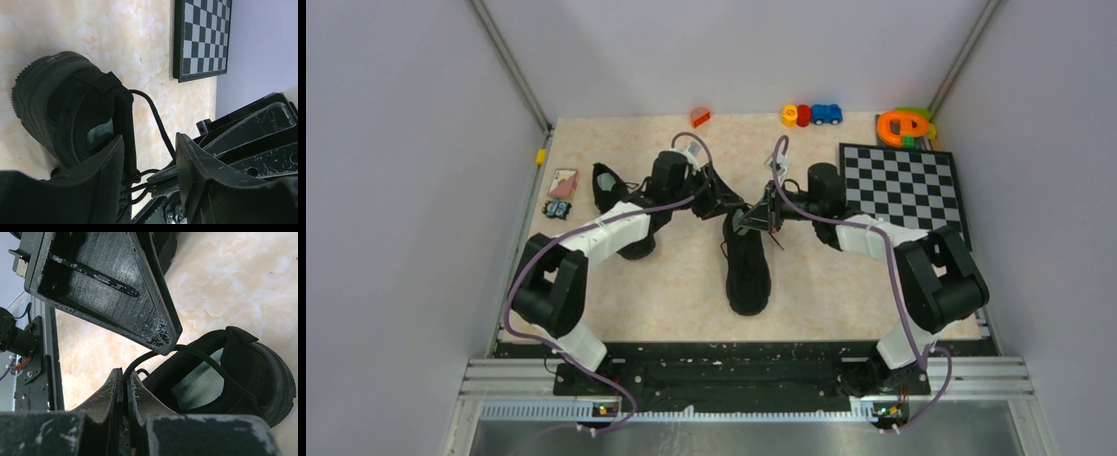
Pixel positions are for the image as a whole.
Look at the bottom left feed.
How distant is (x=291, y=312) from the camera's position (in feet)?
0.81

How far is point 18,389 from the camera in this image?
1.506 feet

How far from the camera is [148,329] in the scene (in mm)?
111

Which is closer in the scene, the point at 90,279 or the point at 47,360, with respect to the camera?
the point at 90,279

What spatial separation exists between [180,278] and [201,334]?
11.5cm

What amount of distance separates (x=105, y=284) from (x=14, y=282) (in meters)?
0.73

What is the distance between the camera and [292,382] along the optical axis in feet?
0.64

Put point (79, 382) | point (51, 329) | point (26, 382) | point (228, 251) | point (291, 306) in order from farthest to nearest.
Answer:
point (51, 329) → point (26, 382) → point (79, 382) → point (228, 251) → point (291, 306)

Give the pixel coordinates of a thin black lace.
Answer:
(194, 351)

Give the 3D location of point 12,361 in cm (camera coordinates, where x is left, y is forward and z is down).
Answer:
(38.3, 52.9, 5.0)

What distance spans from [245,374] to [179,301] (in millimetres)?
205

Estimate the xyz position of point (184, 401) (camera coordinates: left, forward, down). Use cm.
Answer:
(-3.7, 21.9, 6.1)

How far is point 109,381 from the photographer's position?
11.3 cm

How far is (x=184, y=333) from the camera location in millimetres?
307

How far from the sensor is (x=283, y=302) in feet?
0.84

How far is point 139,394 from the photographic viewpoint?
0.10 metres

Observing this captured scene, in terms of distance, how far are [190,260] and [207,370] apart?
22.3 cm

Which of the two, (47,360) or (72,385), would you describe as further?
(47,360)
